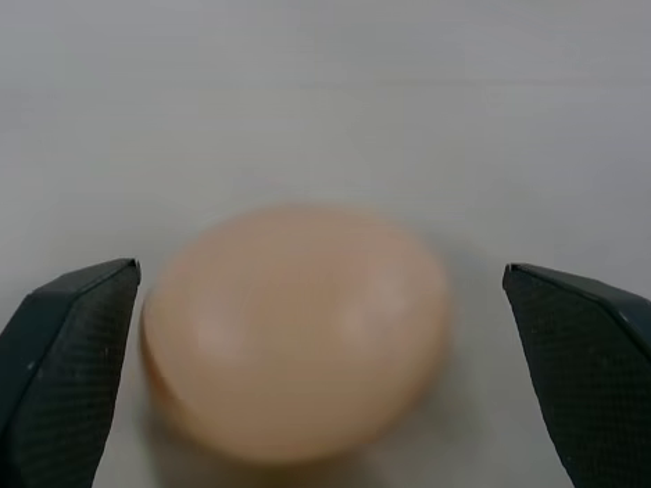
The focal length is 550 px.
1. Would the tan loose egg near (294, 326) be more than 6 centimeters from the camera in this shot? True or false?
True.
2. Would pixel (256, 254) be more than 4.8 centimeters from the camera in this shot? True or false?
True.
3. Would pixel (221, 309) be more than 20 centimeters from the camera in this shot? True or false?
False.
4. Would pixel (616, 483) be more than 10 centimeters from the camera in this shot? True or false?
False.
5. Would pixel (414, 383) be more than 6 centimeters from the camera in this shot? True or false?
True.
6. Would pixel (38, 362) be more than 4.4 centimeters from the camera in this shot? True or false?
True.
